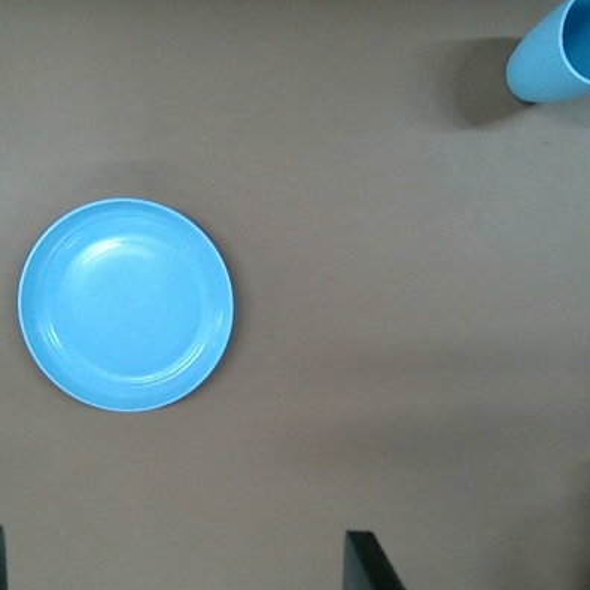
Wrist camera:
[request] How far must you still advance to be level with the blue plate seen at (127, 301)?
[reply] That'd be 39.4 cm.
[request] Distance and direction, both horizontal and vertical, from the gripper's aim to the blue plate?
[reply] Translate 7.2 cm to the left and 4.6 cm up.
